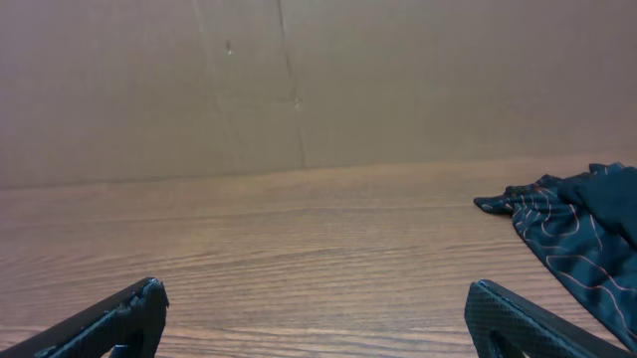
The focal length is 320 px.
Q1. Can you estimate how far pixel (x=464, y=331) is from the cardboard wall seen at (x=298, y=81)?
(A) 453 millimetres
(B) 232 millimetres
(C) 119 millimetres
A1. A

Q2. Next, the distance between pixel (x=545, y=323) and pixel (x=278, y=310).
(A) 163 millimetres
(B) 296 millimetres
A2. B

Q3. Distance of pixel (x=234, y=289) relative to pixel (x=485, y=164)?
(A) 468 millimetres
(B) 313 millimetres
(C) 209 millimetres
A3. A

